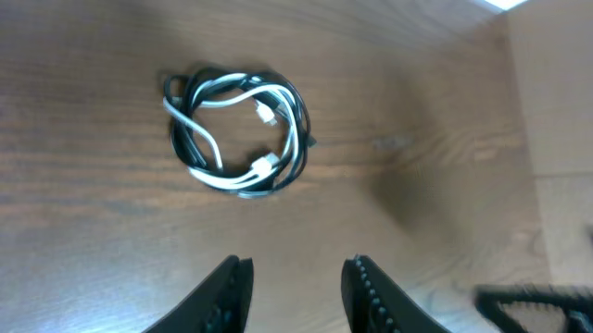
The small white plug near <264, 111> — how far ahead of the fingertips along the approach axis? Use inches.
Around 9.4 in.
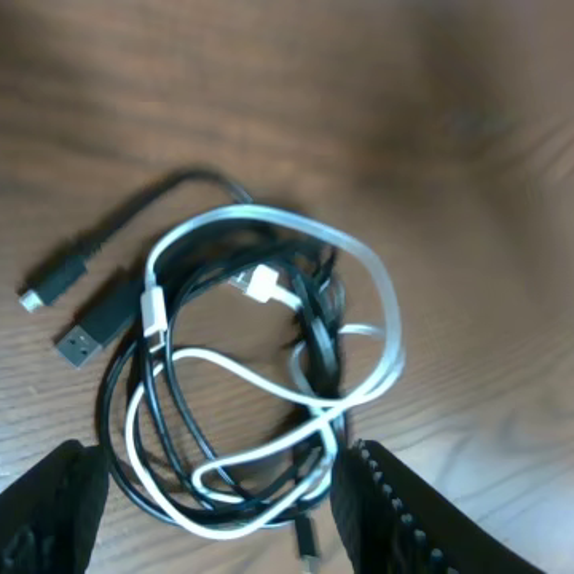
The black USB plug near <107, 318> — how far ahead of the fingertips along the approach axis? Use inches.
Around 4.2 in.
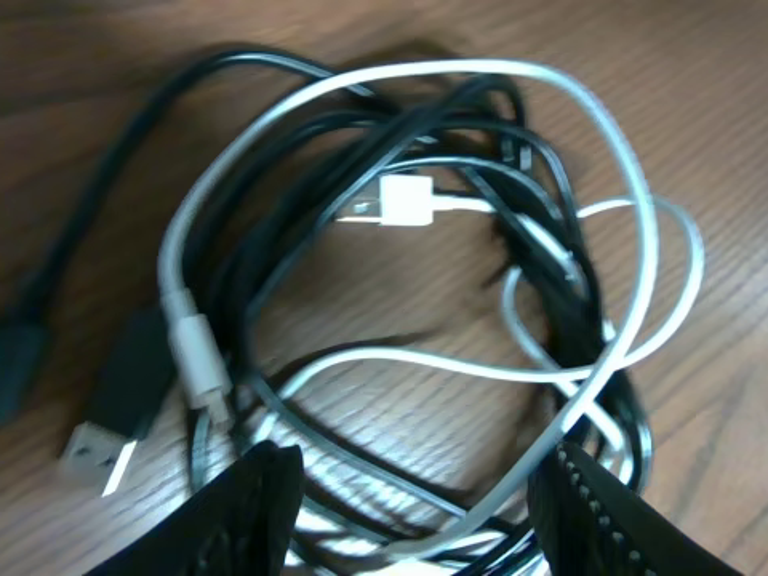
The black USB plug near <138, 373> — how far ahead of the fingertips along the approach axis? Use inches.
Around 1.0 in.
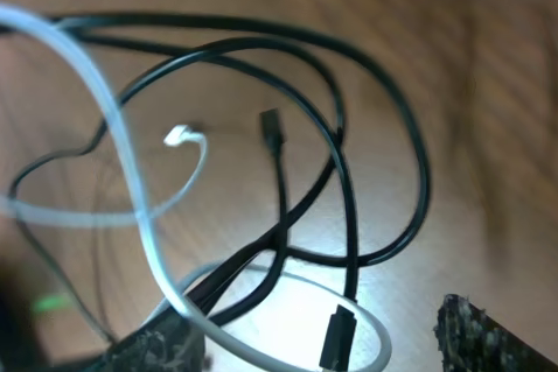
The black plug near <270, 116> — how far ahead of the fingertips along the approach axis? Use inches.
Around 7.4 in.
